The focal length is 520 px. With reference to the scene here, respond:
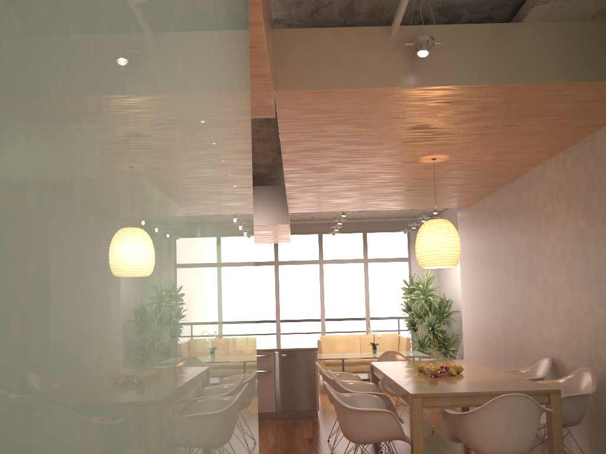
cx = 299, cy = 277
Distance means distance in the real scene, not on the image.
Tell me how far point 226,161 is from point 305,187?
17.0 feet

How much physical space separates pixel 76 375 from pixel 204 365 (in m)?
0.36

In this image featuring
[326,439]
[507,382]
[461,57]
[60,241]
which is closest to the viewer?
[60,241]

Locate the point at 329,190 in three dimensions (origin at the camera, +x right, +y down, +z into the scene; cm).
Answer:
(36, -103, 615)

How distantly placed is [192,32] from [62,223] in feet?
1.42

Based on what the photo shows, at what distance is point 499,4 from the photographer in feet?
11.4

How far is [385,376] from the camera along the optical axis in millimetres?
4615

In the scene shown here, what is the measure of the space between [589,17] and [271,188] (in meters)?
4.84

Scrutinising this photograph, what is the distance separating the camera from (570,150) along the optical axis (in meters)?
4.67

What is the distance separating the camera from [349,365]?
9962 mm

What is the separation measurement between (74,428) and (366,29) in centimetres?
351

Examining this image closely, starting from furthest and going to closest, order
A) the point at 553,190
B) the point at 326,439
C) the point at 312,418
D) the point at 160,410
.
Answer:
the point at 312,418, the point at 326,439, the point at 553,190, the point at 160,410

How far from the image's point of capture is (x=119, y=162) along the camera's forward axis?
0.34m

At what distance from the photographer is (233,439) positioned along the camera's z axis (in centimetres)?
86

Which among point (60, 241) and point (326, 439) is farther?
point (326, 439)

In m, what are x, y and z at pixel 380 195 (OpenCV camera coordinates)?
(1.02, -1.03, 6.56)

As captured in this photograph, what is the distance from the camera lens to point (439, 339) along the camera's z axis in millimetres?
10279

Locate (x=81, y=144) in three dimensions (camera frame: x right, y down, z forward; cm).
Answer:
(-12, -7, 28)

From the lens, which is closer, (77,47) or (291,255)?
(77,47)

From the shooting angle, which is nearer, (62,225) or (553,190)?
(62,225)

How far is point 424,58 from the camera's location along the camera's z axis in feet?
10.8

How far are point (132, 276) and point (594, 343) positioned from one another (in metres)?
4.82

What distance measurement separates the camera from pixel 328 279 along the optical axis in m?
11.9
